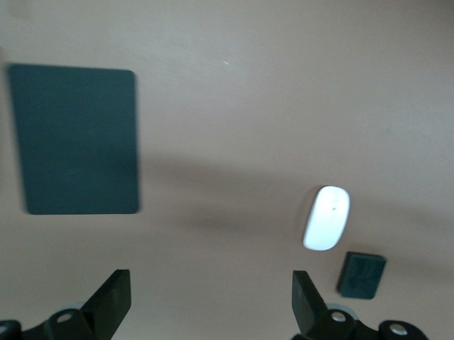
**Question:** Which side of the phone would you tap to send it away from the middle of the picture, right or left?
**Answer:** Left.

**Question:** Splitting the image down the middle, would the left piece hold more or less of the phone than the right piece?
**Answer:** Less.

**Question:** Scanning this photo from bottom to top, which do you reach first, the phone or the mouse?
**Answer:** The phone.

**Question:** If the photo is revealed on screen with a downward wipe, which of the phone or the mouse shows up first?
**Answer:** The mouse.

